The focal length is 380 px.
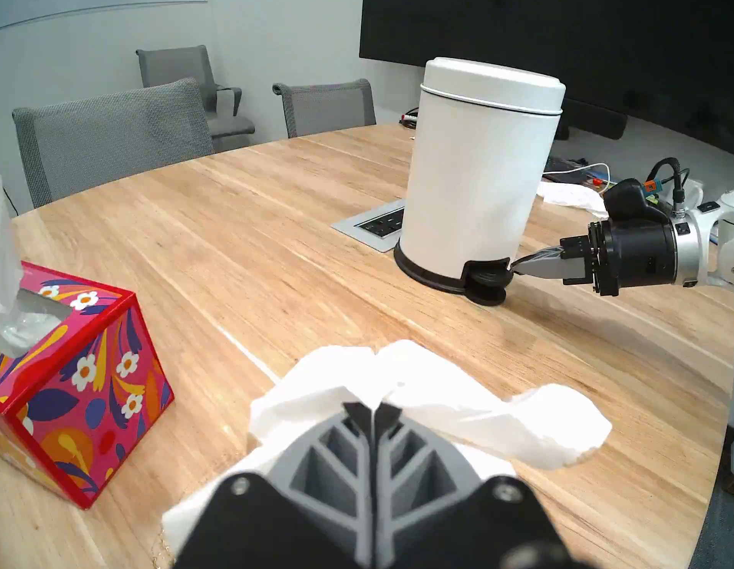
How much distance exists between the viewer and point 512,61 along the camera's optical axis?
3.631 ft

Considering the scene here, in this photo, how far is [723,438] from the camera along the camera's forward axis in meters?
0.319

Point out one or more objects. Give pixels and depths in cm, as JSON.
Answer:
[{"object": "floral box", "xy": [46, 381], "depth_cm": 19.3}]

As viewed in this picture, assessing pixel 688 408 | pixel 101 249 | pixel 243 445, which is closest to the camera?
pixel 243 445

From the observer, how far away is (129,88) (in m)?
2.089

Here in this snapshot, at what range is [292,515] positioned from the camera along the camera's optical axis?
0.224 ft

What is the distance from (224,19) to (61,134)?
1.928 meters

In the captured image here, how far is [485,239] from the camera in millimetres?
463

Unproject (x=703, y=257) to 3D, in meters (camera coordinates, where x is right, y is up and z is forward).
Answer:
(0.329, 0.031, 0.317)

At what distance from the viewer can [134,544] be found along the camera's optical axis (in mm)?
219

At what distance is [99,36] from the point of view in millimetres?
1808

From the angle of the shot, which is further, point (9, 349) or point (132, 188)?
point (132, 188)

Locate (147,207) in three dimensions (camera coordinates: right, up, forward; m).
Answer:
(-0.396, 0.143, 0.652)

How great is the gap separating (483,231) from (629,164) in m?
0.986

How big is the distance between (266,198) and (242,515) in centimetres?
70.3

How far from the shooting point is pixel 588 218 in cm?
78.7

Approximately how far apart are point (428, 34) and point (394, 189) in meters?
0.809

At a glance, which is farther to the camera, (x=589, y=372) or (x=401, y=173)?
(x=401, y=173)
